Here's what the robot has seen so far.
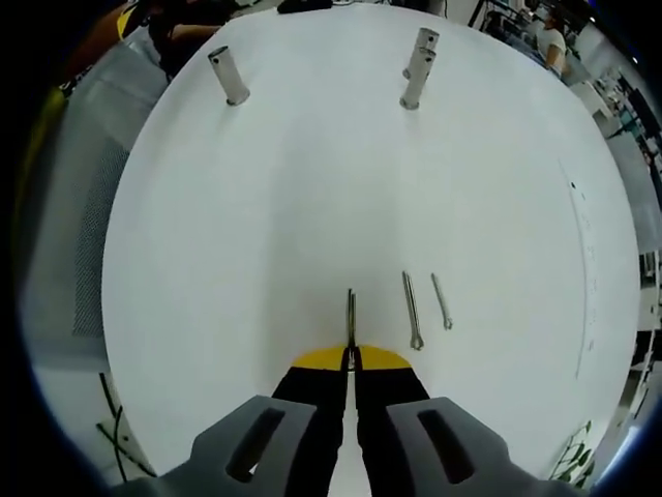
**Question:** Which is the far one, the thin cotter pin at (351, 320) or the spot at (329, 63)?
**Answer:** spot at (329, 63)

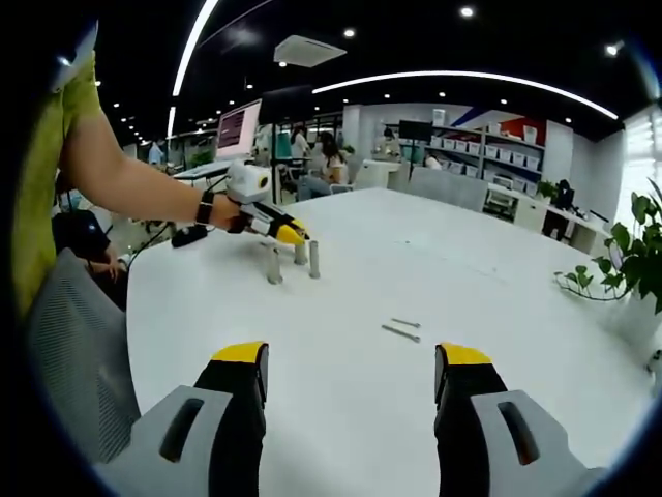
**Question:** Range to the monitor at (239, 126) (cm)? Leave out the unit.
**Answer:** 72.2

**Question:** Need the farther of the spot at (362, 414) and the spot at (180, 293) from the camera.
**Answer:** spot at (180, 293)

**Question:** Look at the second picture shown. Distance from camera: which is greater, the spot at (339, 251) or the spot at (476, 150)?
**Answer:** spot at (476, 150)

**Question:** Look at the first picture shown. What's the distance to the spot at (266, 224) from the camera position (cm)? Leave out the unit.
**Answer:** 13.9

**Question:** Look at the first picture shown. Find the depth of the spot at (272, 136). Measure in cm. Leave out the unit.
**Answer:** 15.3

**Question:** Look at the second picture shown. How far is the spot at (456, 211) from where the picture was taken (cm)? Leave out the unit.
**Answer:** 84.2

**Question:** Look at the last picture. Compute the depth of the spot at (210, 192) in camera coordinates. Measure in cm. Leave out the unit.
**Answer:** 35.6

